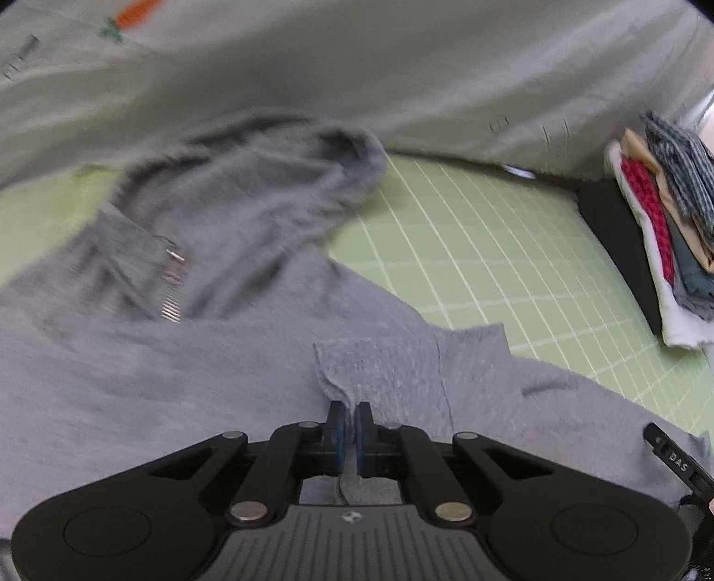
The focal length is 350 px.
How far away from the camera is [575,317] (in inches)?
12.07

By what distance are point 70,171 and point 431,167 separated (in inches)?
16.75

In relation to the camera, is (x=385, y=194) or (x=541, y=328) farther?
(x=385, y=194)

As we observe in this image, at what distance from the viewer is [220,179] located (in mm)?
257

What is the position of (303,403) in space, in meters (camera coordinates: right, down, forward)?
(-0.026, 0.056, 0.165)

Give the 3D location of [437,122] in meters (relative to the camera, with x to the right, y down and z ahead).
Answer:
(0.096, -0.202, 0.373)

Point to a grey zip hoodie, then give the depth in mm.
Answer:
[175,361], 166 mm

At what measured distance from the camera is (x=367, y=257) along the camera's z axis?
0.28m

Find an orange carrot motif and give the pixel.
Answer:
(142, 10)

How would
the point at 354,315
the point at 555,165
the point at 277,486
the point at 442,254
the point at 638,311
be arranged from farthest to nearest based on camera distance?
the point at 555,165
the point at 638,311
the point at 442,254
the point at 354,315
the point at 277,486

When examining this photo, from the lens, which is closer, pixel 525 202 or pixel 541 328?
pixel 541 328

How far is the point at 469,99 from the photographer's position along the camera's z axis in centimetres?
35.2

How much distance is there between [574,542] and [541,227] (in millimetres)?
438

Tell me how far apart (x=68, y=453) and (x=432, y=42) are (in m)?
0.45

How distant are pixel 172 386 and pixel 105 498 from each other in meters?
0.12

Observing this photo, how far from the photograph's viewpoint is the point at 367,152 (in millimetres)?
310

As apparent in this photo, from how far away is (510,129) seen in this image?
15.35 inches

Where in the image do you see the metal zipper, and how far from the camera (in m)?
(170, 287), 0.197 m

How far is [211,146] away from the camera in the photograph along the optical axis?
29.9cm

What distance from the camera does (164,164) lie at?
0.844ft
